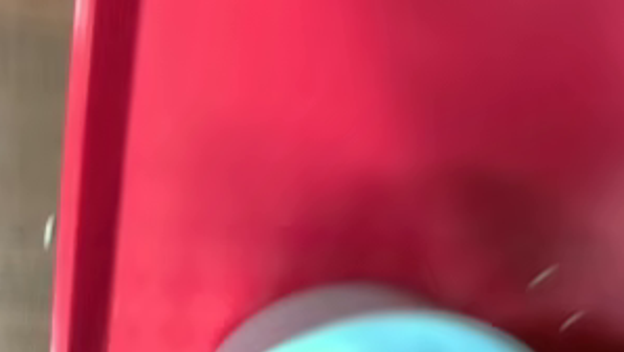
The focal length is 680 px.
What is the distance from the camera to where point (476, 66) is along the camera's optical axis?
208mm

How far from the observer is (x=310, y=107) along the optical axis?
0.658 feet

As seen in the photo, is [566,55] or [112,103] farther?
[566,55]

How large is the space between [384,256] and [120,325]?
3.36 inches

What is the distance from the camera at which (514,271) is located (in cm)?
22.9

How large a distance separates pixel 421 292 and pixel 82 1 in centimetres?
13.6

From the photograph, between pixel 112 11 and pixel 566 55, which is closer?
pixel 112 11

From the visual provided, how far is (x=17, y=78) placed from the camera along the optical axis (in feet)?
0.603

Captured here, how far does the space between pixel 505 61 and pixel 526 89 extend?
0.011 meters

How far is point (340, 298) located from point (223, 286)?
38 millimetres

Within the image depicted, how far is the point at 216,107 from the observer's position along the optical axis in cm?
19.5

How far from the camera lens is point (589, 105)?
21.8 cm

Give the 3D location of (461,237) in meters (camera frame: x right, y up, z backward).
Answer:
(0.048, -0.020, -0.221)

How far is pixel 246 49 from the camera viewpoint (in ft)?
0.632

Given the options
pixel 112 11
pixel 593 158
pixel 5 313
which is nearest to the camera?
pixel 112 11

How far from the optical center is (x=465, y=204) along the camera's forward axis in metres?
0.219

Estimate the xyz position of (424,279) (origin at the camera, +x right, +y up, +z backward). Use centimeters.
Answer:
(3.6, -3.4, -22.3)

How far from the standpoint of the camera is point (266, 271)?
0.211 metres

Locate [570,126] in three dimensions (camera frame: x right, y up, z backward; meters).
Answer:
(0.082, 0.016, -0.219)

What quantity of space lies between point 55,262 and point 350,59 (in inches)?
4.16

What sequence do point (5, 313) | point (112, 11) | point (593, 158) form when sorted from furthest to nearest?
point (593, 158) → point (5, 313) → point (112, 11)

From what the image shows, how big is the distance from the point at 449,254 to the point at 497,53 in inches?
2.56
